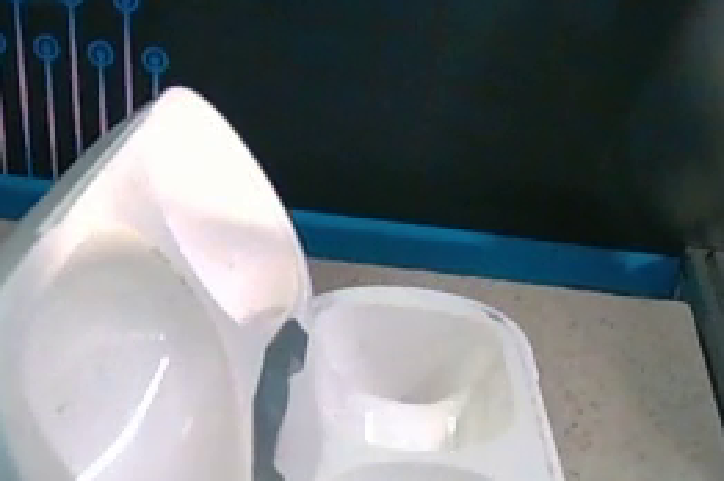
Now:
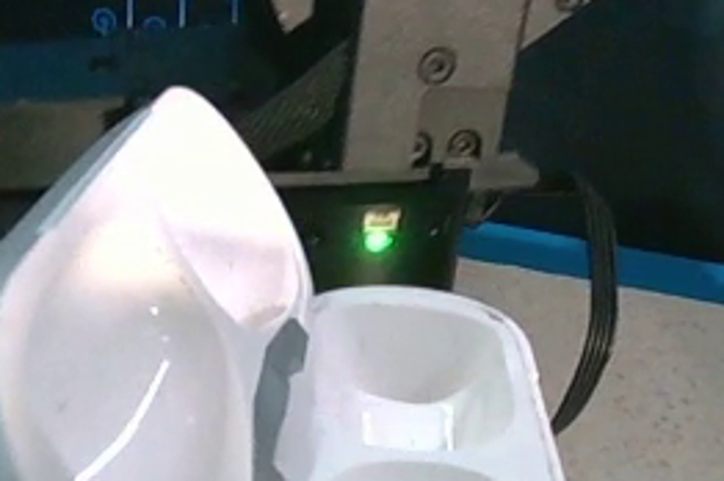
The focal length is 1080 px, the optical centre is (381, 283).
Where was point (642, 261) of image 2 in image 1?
[553, 254]
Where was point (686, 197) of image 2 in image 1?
[591, 188]
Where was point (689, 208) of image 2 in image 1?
[594, 199]
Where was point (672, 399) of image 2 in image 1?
[582, 403]
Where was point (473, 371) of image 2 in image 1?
moved
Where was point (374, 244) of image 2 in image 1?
hidden
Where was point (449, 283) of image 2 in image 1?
hidden
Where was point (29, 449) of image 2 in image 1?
on the gripper
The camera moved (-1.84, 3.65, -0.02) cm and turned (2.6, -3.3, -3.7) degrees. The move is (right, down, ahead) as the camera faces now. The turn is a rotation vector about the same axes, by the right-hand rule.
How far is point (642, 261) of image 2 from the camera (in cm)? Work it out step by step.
Same point in image 1: (553, 254)
Lens distortion: small
With the camera's turn undone = (553, 254) rotated by (-2.6, 3.3, 3.7) degrees = (617, 316)
Disparity in y = 316 - 261 = 55 px
Pixels from centre = 316 - 283 = 33 px
Depth = (focal length * move down - pixels from centre * move ahead) / disparity = (1080 * 3.65 - 33 * (-0.02)) / 55 = (3942 - (-0.66)) / 55 = 3942.66 / 55 = 71.7 cm
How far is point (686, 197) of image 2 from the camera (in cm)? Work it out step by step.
Same point in image 1: (591, 188)
Lens distortion: small
With the camera's turn undone = (591, 188) rotated by (-2.6, 3.3, 3.7) degrees = (660, 252)
Disparity in y = 252 - 197 = 55 px
Pixels from centre = 252 - 283 = -31 px
Depth = (focal length * move down - pixels from centre * move ahead) / disparity = (1080 * 3.65 - (-31) * (-0.02)) / 55 = (3942 - 0.62) / 55 = 3941.38 / 55 = 71.7 cm
